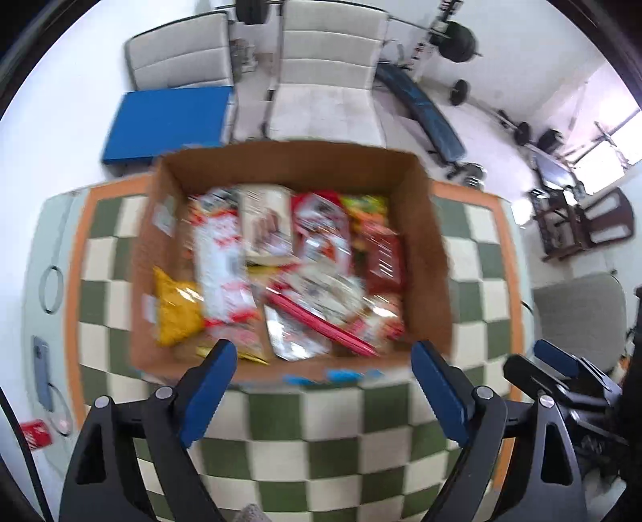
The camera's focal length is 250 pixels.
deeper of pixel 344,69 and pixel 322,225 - pixel 344,69
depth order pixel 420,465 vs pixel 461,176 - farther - pixel 461,176
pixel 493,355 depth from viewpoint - 34 cm
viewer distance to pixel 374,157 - 28 cm
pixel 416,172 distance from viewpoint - 28 cm
